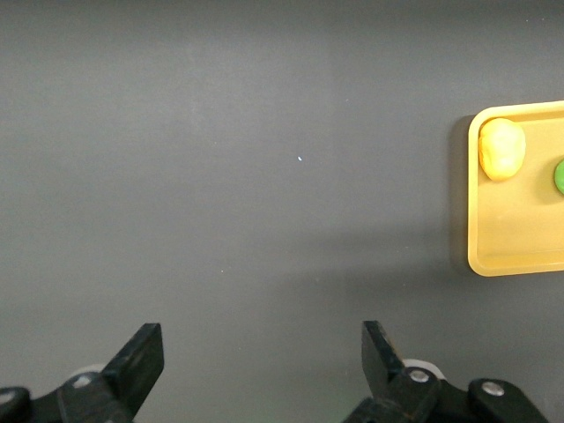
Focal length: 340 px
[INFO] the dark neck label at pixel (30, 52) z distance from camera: no dark neck label visible
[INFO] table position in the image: (263, 353)
